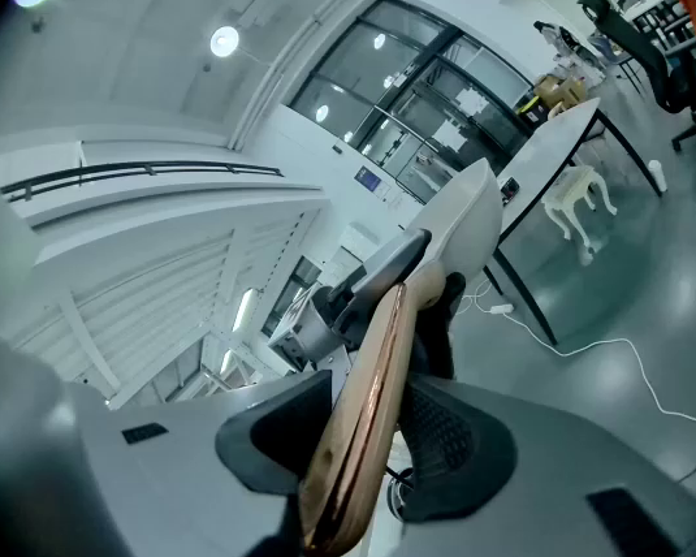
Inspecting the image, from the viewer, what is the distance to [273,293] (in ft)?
15.510

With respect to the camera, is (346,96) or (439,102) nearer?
(439,102)

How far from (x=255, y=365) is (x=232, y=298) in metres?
2.778

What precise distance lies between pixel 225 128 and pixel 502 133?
5170 mm

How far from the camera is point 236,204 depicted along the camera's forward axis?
1586mm

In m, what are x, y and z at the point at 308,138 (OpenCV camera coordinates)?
(-0.750, -2.522, 3.133)

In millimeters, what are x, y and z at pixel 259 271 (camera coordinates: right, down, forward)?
(-1697, -137, 3655)

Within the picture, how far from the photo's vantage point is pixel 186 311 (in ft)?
7.264

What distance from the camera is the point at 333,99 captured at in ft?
9.715

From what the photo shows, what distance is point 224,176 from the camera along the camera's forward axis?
1.664m

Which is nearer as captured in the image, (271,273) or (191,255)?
(191,255)

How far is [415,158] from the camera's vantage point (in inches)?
107.69

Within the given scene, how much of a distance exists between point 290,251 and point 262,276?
779 millimetres

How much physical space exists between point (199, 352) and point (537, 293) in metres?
2.167

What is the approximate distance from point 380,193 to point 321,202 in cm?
103.4

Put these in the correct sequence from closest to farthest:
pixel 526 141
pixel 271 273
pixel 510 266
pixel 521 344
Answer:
pixel 510 266
pixel 521 344
pixel 526 141
pixel 271 273

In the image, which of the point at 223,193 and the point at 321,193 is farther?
the point at 321,193

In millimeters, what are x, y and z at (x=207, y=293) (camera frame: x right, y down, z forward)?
(-1941, 202, 2450)

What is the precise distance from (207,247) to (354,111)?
3.301 m

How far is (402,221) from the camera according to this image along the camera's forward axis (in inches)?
127.89

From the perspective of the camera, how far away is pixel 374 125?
2952 mm

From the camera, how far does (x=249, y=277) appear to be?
3405mm

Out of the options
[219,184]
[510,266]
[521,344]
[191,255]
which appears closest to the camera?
[510,266]
